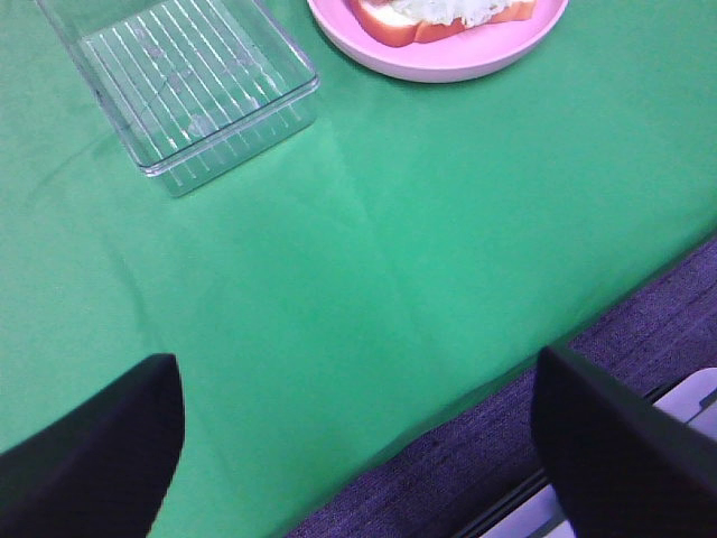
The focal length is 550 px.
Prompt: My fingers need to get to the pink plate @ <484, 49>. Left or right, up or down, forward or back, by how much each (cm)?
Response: right: 10 centimetres, then up: 6 centimetres, then forward: 35 centimetres

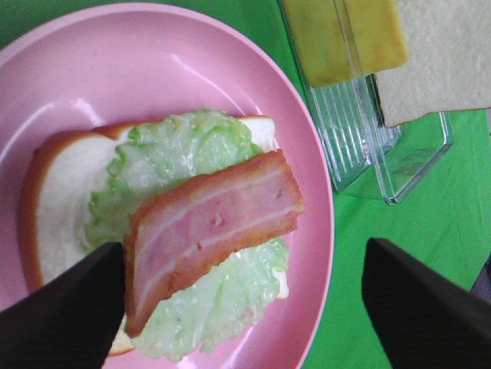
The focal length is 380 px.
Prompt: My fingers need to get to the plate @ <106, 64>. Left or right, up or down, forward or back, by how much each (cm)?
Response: left: 6 centimetres, then up: 6 centimetres, then forward: 7 centimetres

